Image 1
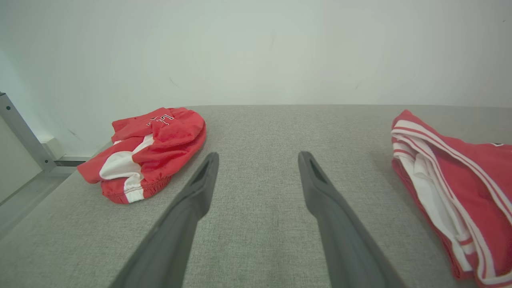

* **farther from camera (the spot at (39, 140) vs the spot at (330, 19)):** the spot at (39, 140)
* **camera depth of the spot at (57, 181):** 29.0 inches
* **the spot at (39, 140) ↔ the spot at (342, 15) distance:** 43.7 inches
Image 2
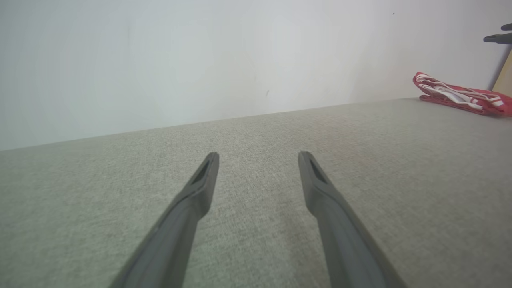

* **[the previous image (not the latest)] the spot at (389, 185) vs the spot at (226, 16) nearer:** the spot at (389, 185)
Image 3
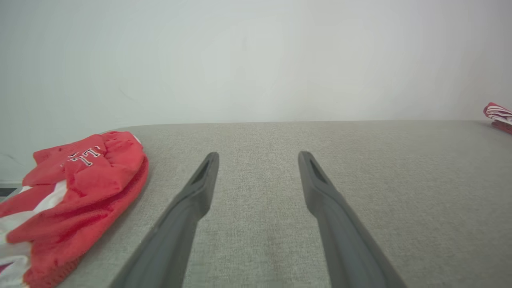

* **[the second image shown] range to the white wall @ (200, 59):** 15.3 inches
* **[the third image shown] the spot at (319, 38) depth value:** 18.5 inches
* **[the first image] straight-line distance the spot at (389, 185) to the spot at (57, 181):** 42.5 inches
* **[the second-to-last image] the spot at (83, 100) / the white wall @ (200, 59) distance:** 8.9 inches
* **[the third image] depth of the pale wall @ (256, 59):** 19.1 inches
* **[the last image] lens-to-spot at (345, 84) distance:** 20.9 inches
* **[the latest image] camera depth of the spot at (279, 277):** 5.8 inches
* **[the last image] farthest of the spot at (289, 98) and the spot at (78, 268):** the spot at (289, 98)
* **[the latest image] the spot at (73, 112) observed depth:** 20.5 inches
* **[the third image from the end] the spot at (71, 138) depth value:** 29.0 inches
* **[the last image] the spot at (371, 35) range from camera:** 18.5 inches
